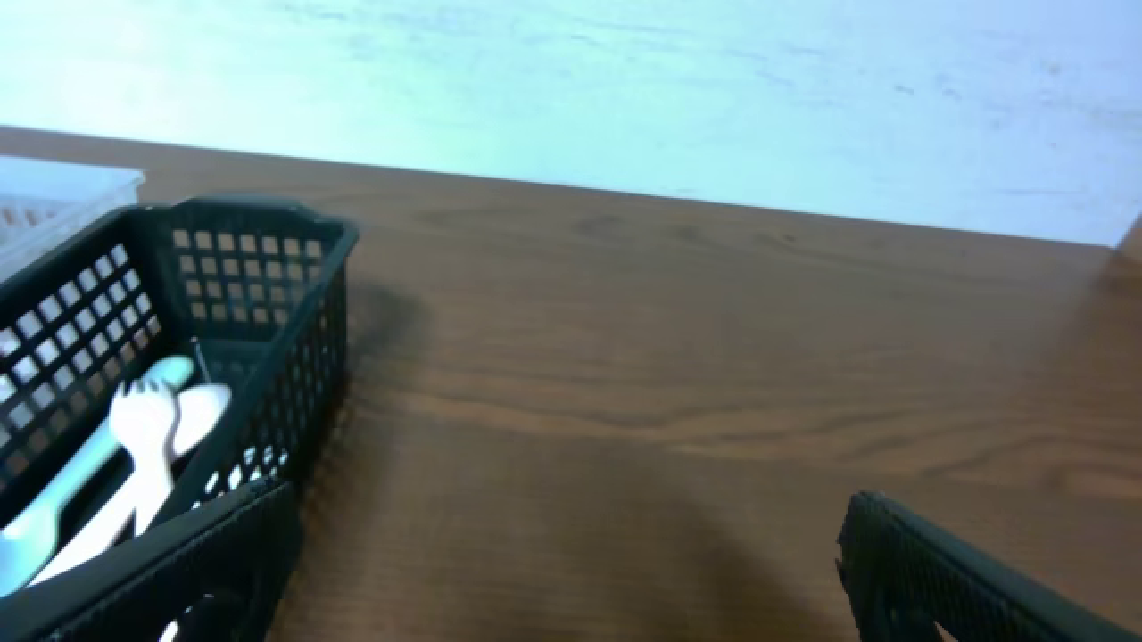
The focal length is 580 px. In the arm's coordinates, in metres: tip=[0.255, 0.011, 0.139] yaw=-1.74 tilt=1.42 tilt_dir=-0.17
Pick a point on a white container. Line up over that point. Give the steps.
White container: at (57, 195)
Spot straight below the gripper: below the picture
Gap right in the picture: about -0.288 m
Gap up in the picture: about 0.247 m
Picture right, in the arm's axes = (cos(yaw), sin(yaw)) = (cos(-1.74), sin(-1.74)) = (-0.168, -0.986)
Picture up, in the arm's axes = (-sin(yaw), cos(yaw)) = (0.986, -0.168)
Move = gap right * picture right + gap up * picture up = -0.288 * (-0.168, -0.986) + 0.247 * (0.986, -0.168) = (0.292, 0.242) m
Target = tip + move = (0.255, 0.011) + (0.292, 0.242) = (0.547, 0.253) m
Distance to move = sqrt(0.292^2 + 0.242^2) = 0.379 m
Lined up before the move (within 0.02 m)? 0.379 >= 0.02, so no
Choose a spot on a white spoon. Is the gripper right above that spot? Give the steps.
White spoon: at (204, 400)
Spot straight below the gripper: below the picture
Gap right in the picture: about -0.183 m
Gap up in the picture: about 0.163 m
Picture right, in the arm's axes = (cos(yaw), sin(yaw)) = (cos(-1.74), sin(-1.74)) = (-0.168, -0.986)
Picture up, in the arm's axes = (-sin(yaw), cos(yaw)) = (0.986, -0.168)
Move = gap right * picture right + gap up * picture up = -0.183 * (-0.168, -0.986) + 0.163 * (0.986, -0.168) = (0.191, 0.153) m
Target = tip + move = (0.255, 0.011) + (0.191, 0.153) = (0.446, 0.164) m
Distance to move = sqrt(0.191^2 + 0.153^2) = 0.245 m
Lined up (within 0.02 m)? 0.245 >= 0.02, so no
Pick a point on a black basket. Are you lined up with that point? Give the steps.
Black basket: at (211, 273)
Spot straight below the gripper: below the picture
Gap right in the picture: about -0.200 m
Gap up in the picture: about 0.226 m
Picture right, in the arm's axes = (cos(yaw), sin(yaw)) = (cos(-1.74), sin(-1.74)) = (-0.168, -0.986)
Picture up, in the arm's axes = (-sin(yaw), cos(yaw)) = (0.986, -0.168)
Move = gap right * picture right + gap up * picture up = -0.200 * (-0.168, -0.986) + 0.226 * (0.986, -0.168) = (0.256, 0.159) m
Target = tip + move = (0.255, 0.011) + (0.256, 0.159) = (0.511, 0.170) m
Distance to move = sqrt(0.256^2 + 0.159^2) = 0.301 m
Lined up (within 0.02 m)? 0.301 >= 0.02, so no
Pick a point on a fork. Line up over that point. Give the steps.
Fork: at (145, 407)
Spot straight below the gripper: below the picture
Gap right in the picture: about -0.201 m
Gap up in the picture: about 0.146 m
Picture right, in the arm's axes = (cos(yaw), sin(yaw)) = (cos(-1.74), sin(-1.74)) = (-0.168, -0.986)
Picture up, in the arm's axes = (-sin(yaw), cos(yaw)) = (0.986, -0.168)
Move = gap right * picture right + gap up * picture up = -0.201 * (-0.168, -0.986) + 0.146 * (0.986, -0.168) = (0.178, 0.174) m
Target = tip + move = (0.255, 0.011) + (0.178, 0.174) = (0.433, 0.185) m
Distance to move = sqrt(0.178^2 + 0.174^2) = 0.249 m
Lined up before the move (within 0.02 m)? 0.249 >= 0.02, so no
